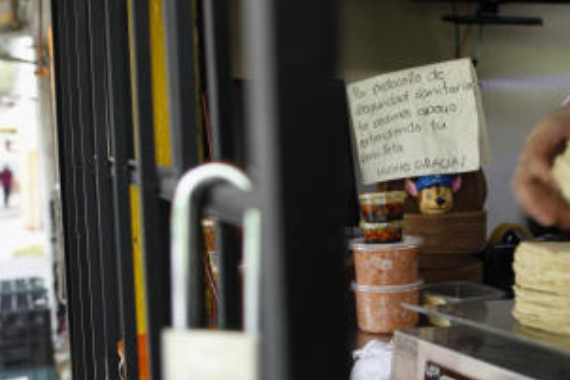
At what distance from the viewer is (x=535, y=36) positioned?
4898mm

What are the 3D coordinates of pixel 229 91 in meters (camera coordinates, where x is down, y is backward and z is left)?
(-0.10, -0.87, 0.06)

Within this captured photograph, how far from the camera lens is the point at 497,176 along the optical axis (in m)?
4.85

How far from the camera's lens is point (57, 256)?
602cm

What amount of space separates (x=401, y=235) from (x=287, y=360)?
54.5 inches

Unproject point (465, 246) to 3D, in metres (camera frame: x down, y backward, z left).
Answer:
(0.15, -2.08, -0.47)

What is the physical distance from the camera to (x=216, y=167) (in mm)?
646

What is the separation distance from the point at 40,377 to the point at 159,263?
15.2 ft

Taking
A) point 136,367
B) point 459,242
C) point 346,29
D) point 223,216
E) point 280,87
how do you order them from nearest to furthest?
1. point 280,87
2. point 223,216
3. point 136,367
4. point 459,242
5. point 346,29

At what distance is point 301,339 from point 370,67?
14.1 ft

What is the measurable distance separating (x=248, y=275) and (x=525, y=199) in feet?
2.51

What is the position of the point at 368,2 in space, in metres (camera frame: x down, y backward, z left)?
(-1.08, -4.67, -0.49)

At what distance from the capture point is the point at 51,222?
265 inches

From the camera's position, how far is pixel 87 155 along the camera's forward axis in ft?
5.85

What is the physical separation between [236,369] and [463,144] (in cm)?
128

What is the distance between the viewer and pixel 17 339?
543cm

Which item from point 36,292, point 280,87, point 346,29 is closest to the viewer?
point 280,87

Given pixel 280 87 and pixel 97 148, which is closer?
pixel 280 87

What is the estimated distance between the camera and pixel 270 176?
47 cm

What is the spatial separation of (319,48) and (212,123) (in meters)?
0.45

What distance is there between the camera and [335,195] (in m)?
0.49

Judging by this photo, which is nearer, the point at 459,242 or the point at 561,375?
the point at 561,375

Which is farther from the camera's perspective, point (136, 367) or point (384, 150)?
point (384, 150)
